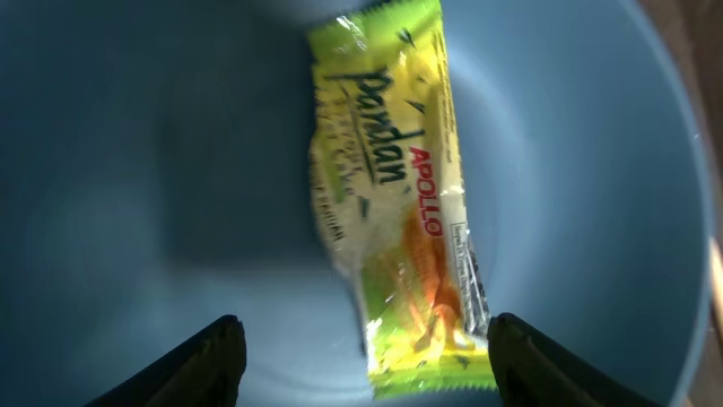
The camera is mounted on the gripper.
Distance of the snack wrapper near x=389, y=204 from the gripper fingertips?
4.3 cm
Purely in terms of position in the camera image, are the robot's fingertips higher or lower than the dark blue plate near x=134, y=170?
lower
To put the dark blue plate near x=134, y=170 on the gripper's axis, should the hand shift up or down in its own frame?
up
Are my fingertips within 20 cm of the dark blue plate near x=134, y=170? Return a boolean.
true
